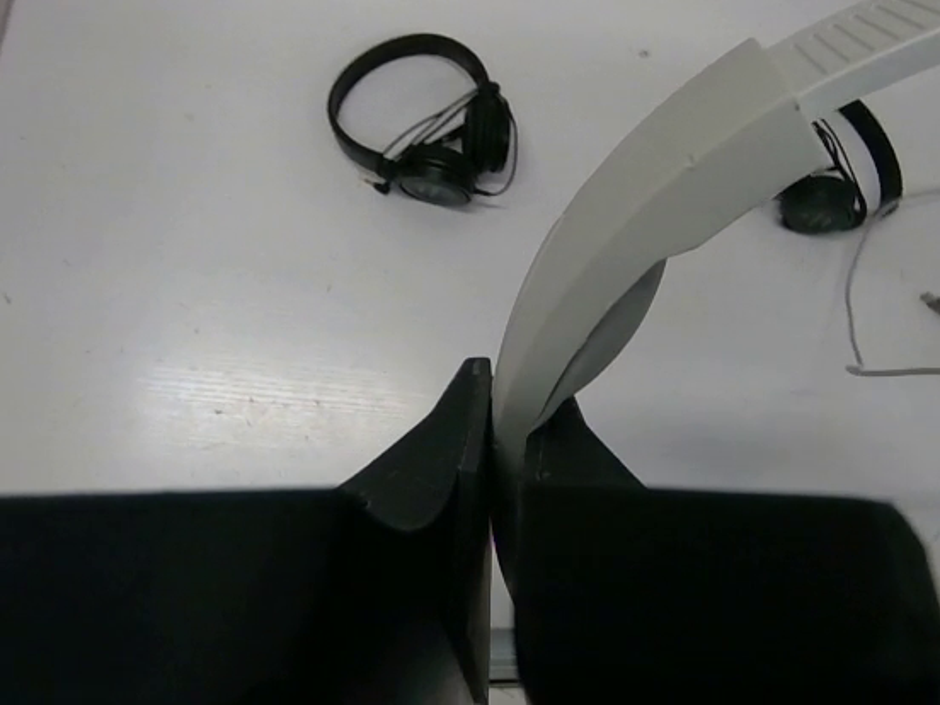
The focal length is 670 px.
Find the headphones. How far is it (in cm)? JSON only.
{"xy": [436, 172], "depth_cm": 55.9}
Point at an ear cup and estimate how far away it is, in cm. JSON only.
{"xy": [819, 203], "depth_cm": 63.9}
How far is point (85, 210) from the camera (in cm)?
54.5
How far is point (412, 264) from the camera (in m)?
0.594
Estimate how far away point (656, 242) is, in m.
0.079
